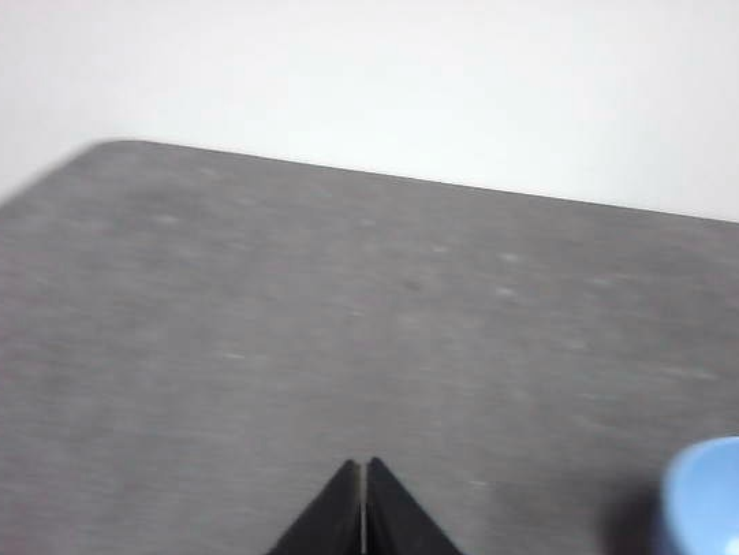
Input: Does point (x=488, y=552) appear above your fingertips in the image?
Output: no
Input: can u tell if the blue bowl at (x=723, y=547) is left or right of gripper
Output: right
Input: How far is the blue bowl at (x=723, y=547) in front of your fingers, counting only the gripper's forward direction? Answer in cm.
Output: 12.7 centimetres
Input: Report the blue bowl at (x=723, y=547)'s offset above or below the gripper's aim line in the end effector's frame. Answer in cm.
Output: 12.3 centimetres down
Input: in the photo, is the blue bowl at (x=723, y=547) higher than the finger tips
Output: no
